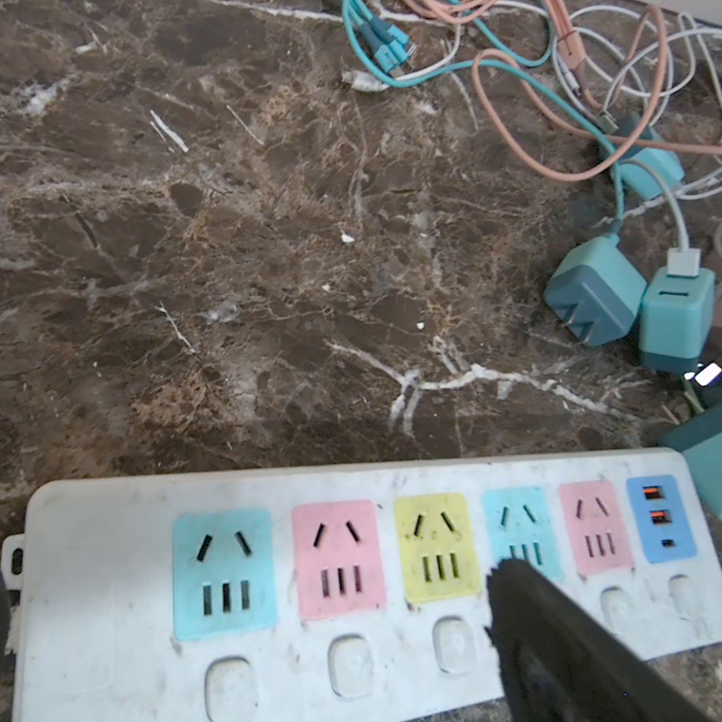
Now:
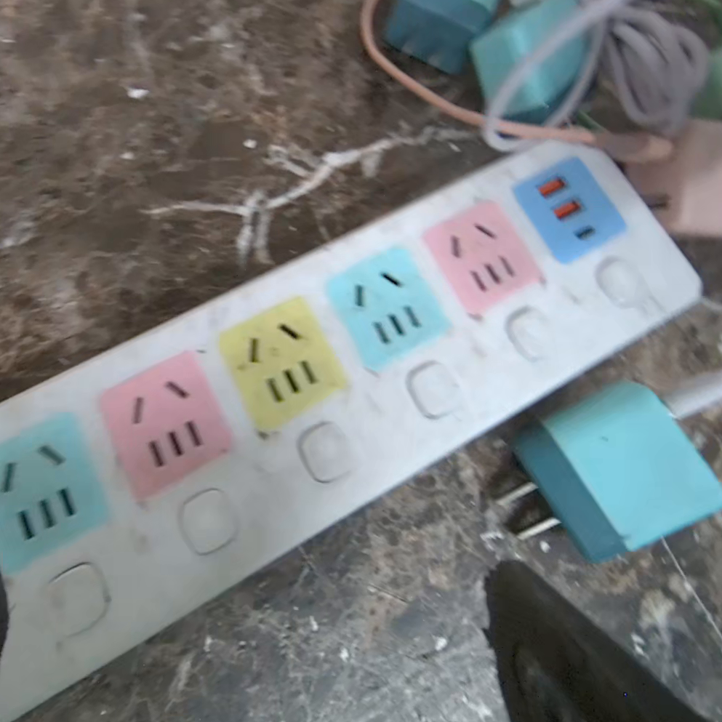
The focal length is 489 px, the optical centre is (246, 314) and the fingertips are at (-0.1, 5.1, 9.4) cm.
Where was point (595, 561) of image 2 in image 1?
out of view
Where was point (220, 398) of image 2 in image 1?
[384, 557]
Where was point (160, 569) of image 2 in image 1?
[303, 694]
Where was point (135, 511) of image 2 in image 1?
[297, 629]
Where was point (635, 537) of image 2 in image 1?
out of view
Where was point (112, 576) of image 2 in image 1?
[263, 683]
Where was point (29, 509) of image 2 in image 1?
[213, 587]
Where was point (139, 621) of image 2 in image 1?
out of view
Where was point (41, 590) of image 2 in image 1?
[204, 670]
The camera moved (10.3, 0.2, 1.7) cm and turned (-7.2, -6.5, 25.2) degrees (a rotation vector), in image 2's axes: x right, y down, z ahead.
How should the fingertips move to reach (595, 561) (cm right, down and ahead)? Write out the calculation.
Same point in image 1: out of view, so can't triangulate
Depth by eye ≈ 16.4 cm
Right of the camera ≈ 11.7 cm
Down from the camera ≈ 7.8 cm
Offset = (right, down, depth) − fingertips = (11.7, 7.8, 16.4) − (-0.1, 5.1, 9.4) = (11.8, 2.7, 7.0) cm
Between the fingers? no
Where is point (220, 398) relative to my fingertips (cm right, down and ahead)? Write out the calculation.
Same point in image 1: (384, 557)
Lens distortion: small
Without the rotation = (384, 557) rotated by (7.2, 6.5, -25.2) degrees = (516, 404)
Disparity in x = 516 − 220 = 296 px
Pixels from centre = 516 − 246 = 270 px
Depth = (focal length × move right − pixels from centre × move ahead) ÷ disparity = (489 × 10.3 − 270 × 1.7) ÷ 296 = (5036.7 − 459) ÷ 296 = 4577.7 ÷ 296 = 15.5 cm
Right of the camera ≈ -0.8 cm
Down from the camera ≈ 2.5 cm
Offset = (right, down, depth) − fingertips = (-0.8, 2.5, 15.5) − (-0.1, 5.1, 9.4) = (-0.7, -2.6, 6.1) cm
Between the fingers? no
